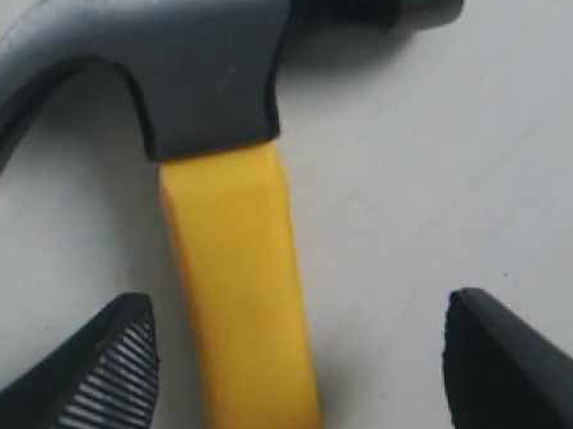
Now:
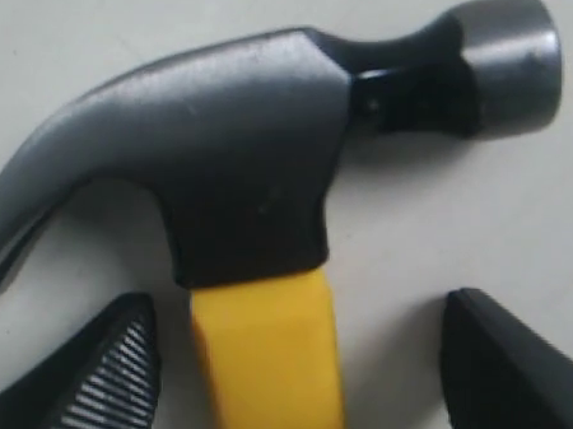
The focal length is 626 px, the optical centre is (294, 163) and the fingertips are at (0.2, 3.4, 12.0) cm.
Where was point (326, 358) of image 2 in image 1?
[280, 221]
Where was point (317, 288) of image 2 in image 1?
[270, 159]
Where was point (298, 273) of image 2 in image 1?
[253, 145]
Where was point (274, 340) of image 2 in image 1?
[234, 204]
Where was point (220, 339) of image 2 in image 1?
[187, 202]
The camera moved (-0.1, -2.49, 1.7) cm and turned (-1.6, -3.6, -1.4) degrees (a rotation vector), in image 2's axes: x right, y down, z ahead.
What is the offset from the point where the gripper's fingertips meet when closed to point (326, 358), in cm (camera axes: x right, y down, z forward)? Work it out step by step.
In image 1: (280, 221)
Lens distortion: small
Without the rotation = (280, 221) rotated by (1.6, 3.6, 1.4) degrees = (318, 204)
Parallax in y = 204 - 358 = -154 px
Pixels from centre = 204 - 163 = 41 px
Depth = (focal length × move down - pixels from centre × move ahead) / parallax = (626 × (-2.49) - 41 × 1.7) / (-154) = (-1558.74 - 69.7) / (-154) = -1628.44 / (-154) = 10.6 cm
Right of the camera = (x - centre x) × depth / focal length = (326 - 294) × 10.6 / 626 = 0.5 cm
Down from the camera = (y - centre y) × depth / focal length = (358 - 163) × 10.6 / 626 = 3.3 cm
Offset = (right, down, depth) - fingertips = (0.5, 3.3, 10.6) - (0.2, 3.4, 12.0) = (0.3, -0.1, -1.4) cm
If I closed now, would that point be between the fingertips? yes
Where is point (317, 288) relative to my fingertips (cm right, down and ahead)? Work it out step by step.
In image 1: (270, 159)
Lens distortion: small
Without the rotation = (270, 159) rotated by (1.6, 3.6, 1.4) degrees = (310, 141)
Parallax in y = 141 - 288 = -147 px
Pixels from centre = 141 - 163 = -22 px
Depth = (focal length × move down - pixels from centre × move ahead) / parallax = (626 × (-2.49) - (-22) × 1.7) / (-147) = (-1558.74 - (-37.4)) / (-147) = -1521.34 / (-147) = 10.3 cm
Right of the camera = (x - centre x) × depth / focal length = (317 - 294) × 10.3 / 626 = 0.4 cm
Down from the camera = (y - centre y) × depth / focal length = (288 - 163) × 10.3 / 626 = 2.1 cm
Offset = (right, down, depth) - fingertips = (0.4, 2.1, 10.3) - (0.2, 3.4, 12.0) = (0.2, -1.3, -1.7) cm
If I closed now, would that point be between the fingertips? no
